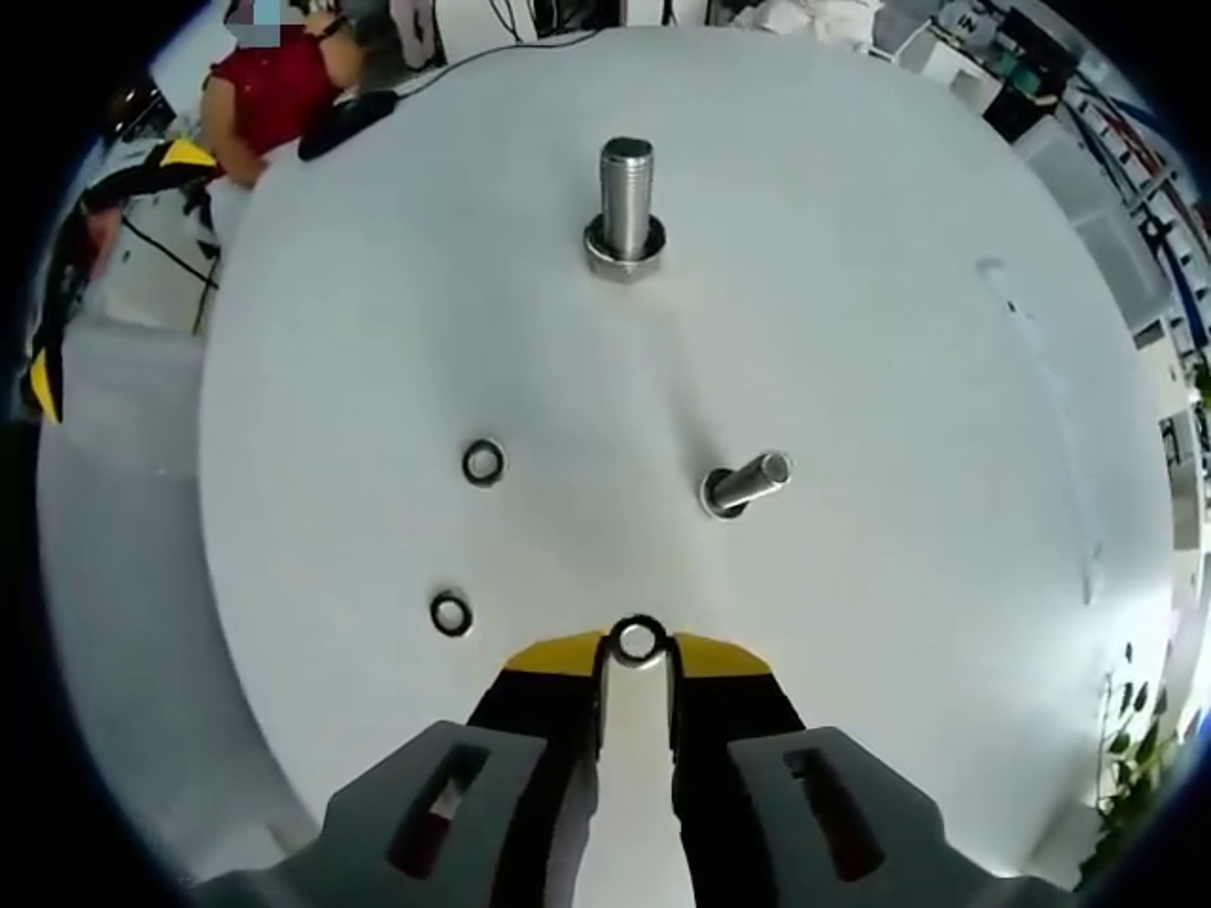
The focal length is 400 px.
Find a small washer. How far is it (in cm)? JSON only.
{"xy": [485, 462], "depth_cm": 15.7}
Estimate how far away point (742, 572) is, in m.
0.149
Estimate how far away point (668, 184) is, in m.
0.188
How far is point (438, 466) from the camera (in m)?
0.157
